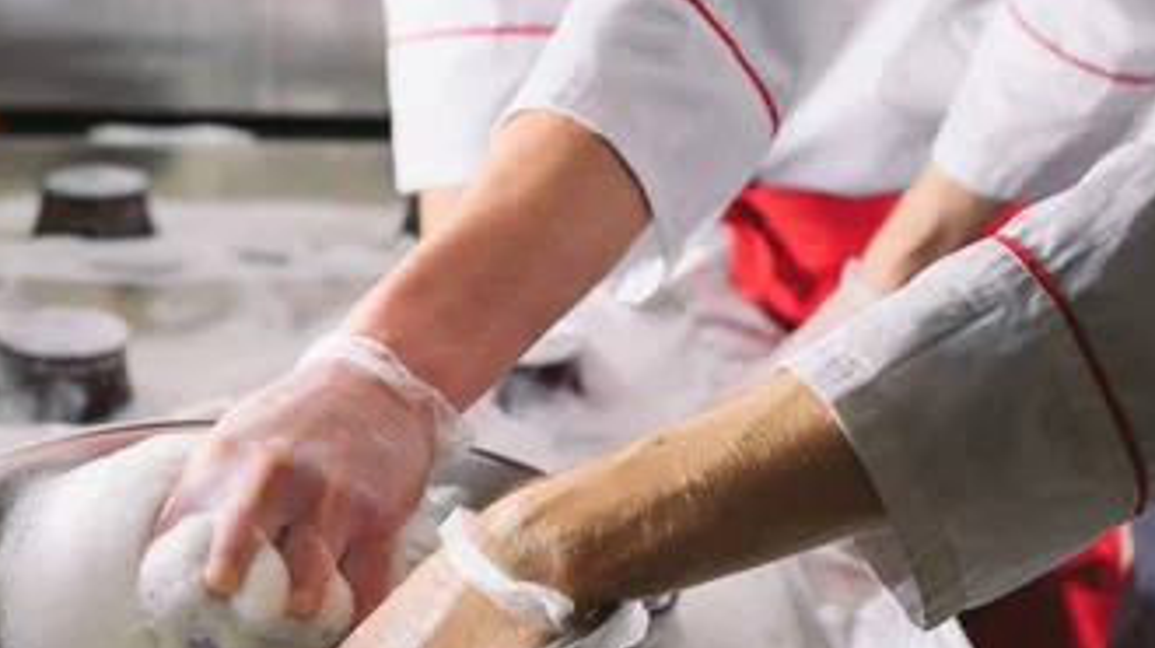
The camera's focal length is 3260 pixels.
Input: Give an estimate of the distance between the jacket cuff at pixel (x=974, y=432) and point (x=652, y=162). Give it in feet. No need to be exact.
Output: 1
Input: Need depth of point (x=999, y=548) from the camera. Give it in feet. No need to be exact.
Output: 4
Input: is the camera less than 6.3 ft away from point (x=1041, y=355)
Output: Yes.
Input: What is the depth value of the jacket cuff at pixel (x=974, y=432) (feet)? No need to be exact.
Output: 4
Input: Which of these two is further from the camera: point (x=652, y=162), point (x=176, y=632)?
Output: point (x=652, y=162)
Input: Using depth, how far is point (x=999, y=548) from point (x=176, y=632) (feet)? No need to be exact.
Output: 1
